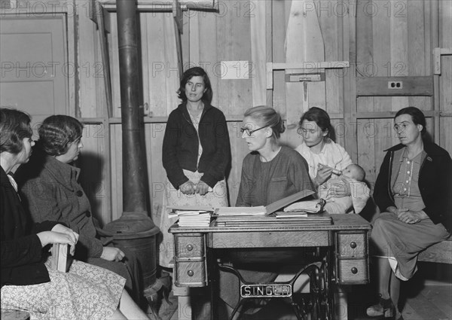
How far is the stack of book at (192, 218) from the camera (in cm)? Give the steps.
Endpoints: (178, 218), (211, 218)
True span ≈ 20.2 cm
Span in the image = 211 - 178 = 33 px
Focal length ≈ 520 px
Distance = focal length * true span / span in the image = 520 * 20.2 / 33 = 318.3 cm
